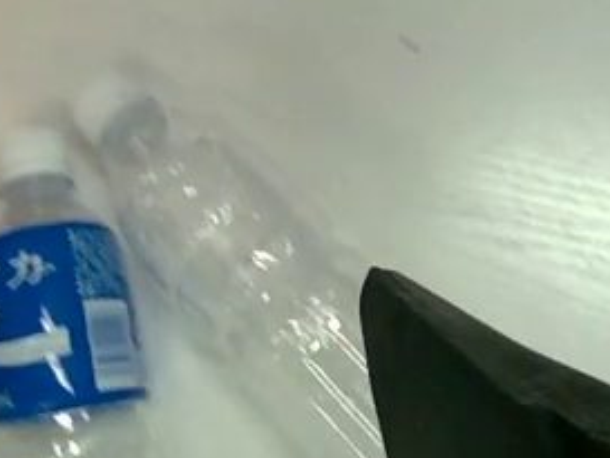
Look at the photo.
The point at [81, 135] appears at a camera distance of 37.9 cm.
The point at [41, 12] appears at a camera distance of 39.3 cm.
The point at [443, 454] appears at a camera distance of 11.6 cm.
The point at [262, 41] appears at a camera distance of 37.6 cm.
The point at [316, 222] appears at a camera distance of 36.1 cm.
The point at [68, 325] appears at a camera distance of 30.7 cm.
The z-distance from the camera to the point at [16, 215] is 32.8 cm.
The point at [68, 325] and the point at [316, 222] sit about 10.9 cm from each other.
